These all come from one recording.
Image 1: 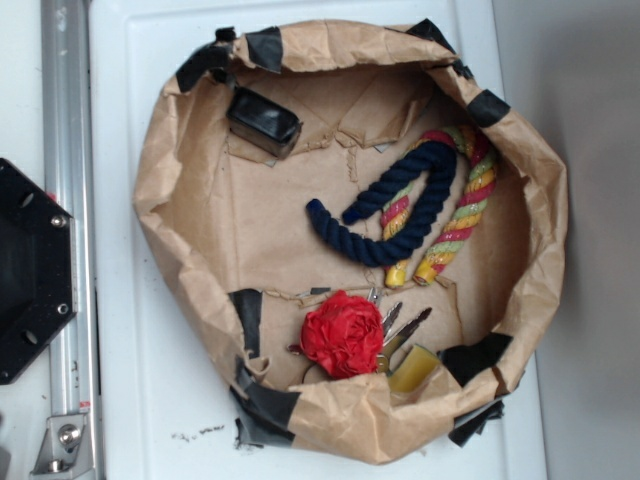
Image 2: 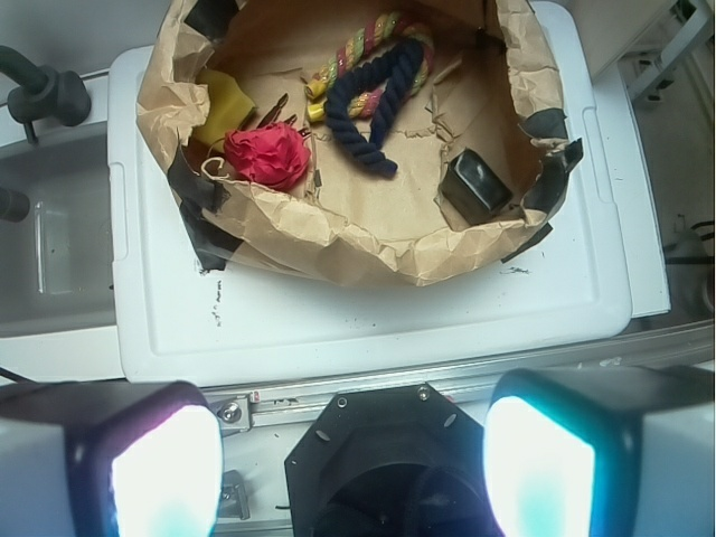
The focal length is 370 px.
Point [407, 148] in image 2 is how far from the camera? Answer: 29.4 centimeters.
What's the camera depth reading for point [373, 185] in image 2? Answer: 29.2 centimeters.
